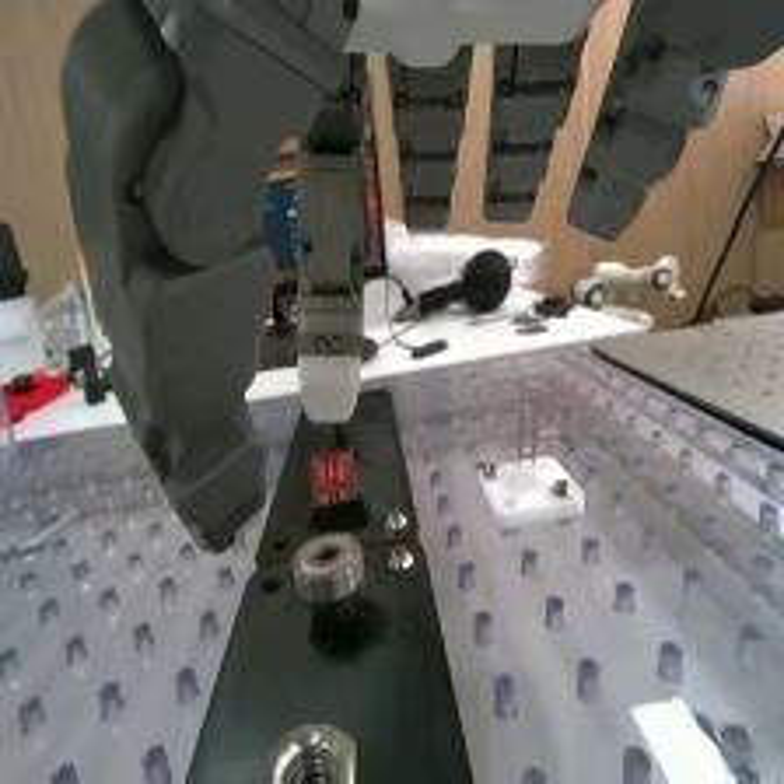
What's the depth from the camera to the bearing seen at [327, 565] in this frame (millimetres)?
152 millimetres
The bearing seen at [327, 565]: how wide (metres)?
0.022 metres
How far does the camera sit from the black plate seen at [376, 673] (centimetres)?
13.4 centimetres
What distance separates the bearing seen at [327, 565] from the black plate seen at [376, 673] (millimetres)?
30 millimetres
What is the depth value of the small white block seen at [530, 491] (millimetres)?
211 millimetres
